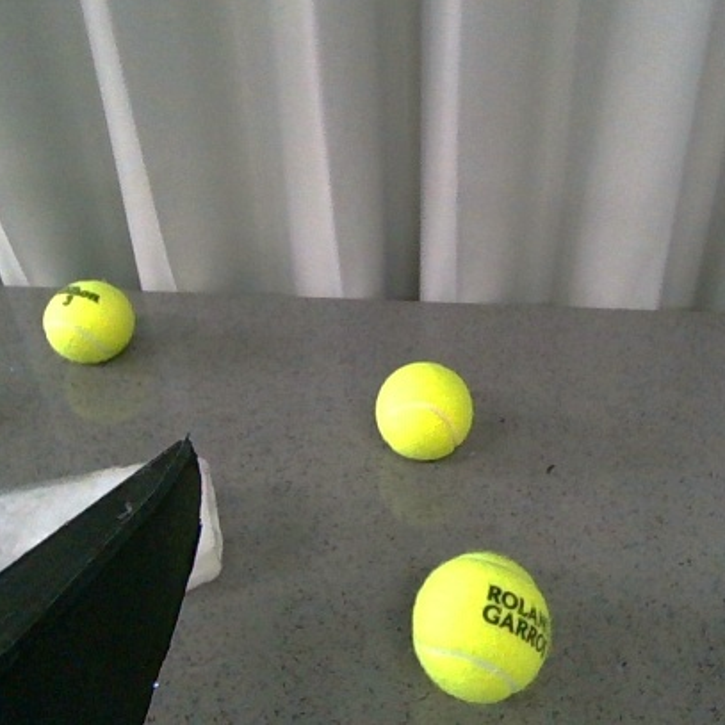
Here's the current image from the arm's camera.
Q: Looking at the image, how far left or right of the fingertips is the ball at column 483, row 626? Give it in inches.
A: right: 0.7
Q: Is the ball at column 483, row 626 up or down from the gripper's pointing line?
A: down
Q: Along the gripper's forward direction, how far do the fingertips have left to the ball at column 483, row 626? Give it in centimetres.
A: 12.9
